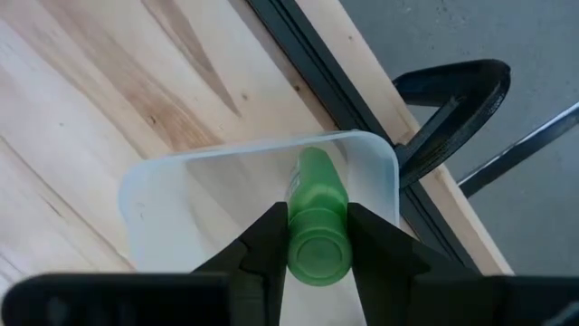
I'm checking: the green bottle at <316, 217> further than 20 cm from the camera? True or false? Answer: false
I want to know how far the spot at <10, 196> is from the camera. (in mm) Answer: around 191 mm
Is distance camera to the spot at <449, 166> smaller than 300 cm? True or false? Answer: true
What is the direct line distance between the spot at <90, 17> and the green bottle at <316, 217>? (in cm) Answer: around 18.0 cm
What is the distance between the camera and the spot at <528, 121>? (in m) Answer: around 1.076 m
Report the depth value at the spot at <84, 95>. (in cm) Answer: around 18.0 cm
